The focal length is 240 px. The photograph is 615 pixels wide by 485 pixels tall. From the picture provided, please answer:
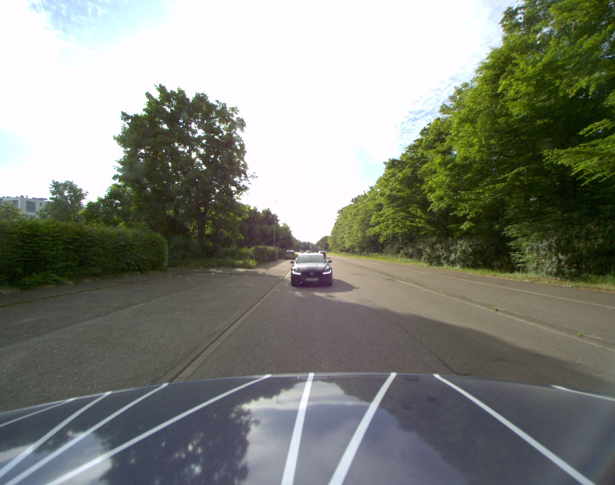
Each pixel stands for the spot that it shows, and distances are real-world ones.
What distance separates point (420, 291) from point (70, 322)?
38.5 ft

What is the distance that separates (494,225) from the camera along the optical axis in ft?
53.8

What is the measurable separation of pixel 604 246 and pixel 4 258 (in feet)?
63.2

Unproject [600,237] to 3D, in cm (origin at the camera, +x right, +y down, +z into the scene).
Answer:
(1092, -19, 885)

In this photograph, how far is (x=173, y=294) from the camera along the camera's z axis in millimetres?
8756

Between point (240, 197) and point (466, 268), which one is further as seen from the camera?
point (240, 197)

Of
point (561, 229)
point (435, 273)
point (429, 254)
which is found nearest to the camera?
point (561, 229)

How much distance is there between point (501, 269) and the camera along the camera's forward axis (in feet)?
45.7

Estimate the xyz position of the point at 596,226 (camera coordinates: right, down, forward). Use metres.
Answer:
(12.02, -0.63, 9.90)

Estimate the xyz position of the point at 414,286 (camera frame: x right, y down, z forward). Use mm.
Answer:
(5507, 2311, 12359)

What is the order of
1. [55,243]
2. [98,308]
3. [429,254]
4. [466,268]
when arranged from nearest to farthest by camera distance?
1. [98,308]
2. [55,243]
3. [466,268]
4. [429,254]

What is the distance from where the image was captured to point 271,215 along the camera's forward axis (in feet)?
230

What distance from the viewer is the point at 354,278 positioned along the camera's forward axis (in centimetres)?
1634

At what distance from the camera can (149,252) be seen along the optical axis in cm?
1308

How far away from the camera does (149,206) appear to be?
17.0 m

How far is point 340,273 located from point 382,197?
8.31 meters

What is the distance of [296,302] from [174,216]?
58.4ft

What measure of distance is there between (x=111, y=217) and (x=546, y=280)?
29.1 meters

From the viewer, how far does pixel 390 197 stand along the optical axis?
2111 cm

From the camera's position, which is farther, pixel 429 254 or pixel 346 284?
pixel 429 254

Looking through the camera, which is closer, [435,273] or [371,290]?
[371,290]

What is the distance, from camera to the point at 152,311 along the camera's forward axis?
6402 millimetres

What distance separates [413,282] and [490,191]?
5.88 m
